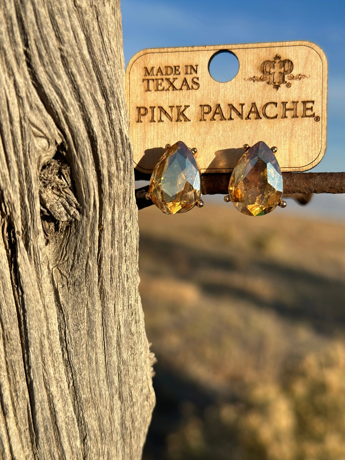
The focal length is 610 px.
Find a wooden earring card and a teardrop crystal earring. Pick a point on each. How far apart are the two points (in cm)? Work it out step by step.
Wooden earring card: at (231, 105), depth ≈ 20.1 cm
Teardrop crystal earring: at (176, 180), depth ≈ 19.3 cm
Offset in the image plane ≈ 3.1 cm
Depth offset = 20.1 − 19.3 = 0.8 cm
Total distance = √(offset in the image plane² + depth offset²) = √(3.1² + 0.8²) = 3.2 cm
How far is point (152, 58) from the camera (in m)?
0.203
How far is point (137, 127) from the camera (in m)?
0.204
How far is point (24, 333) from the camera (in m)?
0.171
